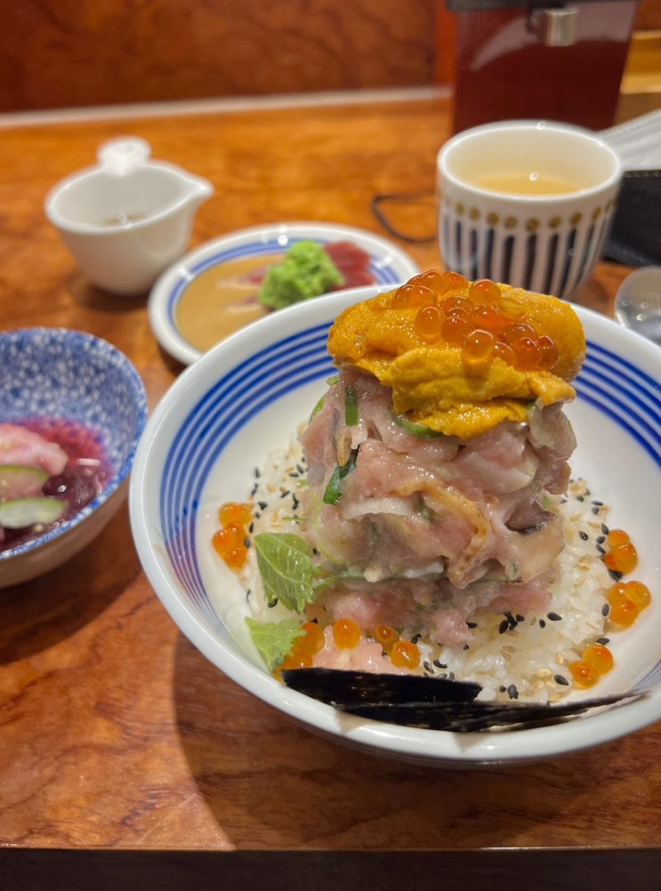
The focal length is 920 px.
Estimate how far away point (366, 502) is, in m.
0.229
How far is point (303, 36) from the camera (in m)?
0.550
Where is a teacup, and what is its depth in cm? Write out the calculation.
Position in the image: (527, 203)
Endpoints: (439, 204), (616, 199)
Size in pixels = √((616 - 439)² + (204 - 199)²) = 177 px
True size ≈ 6.7 cm
Depth = focal length × true size / size in pixels = 920 × 6.7 / 177 = 34.8 cm
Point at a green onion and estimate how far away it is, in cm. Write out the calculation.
Position in the image: (338, 479)
Endpoints: (326, 503), (354, 451)
Size in pixels = √((354 - 326)² + (503 - 451)²) = 59 px
True size ≈ 1.5 cm
Depth = focal length × true size / size in pixels = 920 × 1.5 / 59 = 23.4 cm
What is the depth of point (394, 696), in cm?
20.8
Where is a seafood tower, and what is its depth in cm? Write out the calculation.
Position in the image: (440, 455)
Endpoints: (403, 626), (480, 282)
Size in pixels = √((480 - 403)² + (626 - 282)²) = 353 px
True size ≈ 8.8 cm
Depth = focal length × true size / size in pixels = 920 × 8.8 / 353 = 22.9 cm
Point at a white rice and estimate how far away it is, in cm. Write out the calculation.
Position in the image: (495, 637)
Endpoints: (254, 519), (605, 639)
Size in pixels = √((605 - 254)² + (639 - 519)²) = 371 px
True size ≈ 10.3 cm
Depth = focal length × true size / size in pixels = 920 × 10.3 / 371 = 25.5 cm
